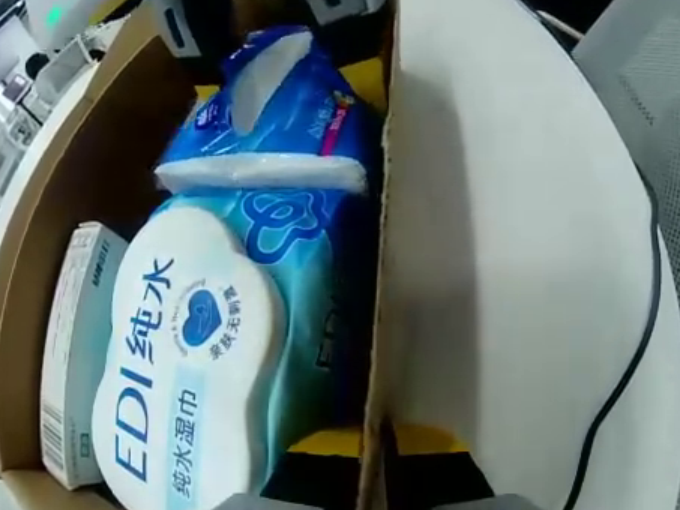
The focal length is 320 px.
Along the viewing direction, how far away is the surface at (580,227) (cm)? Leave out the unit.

12.6

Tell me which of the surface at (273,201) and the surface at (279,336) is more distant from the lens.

surface at (273,201)

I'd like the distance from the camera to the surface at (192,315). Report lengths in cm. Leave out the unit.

8.3

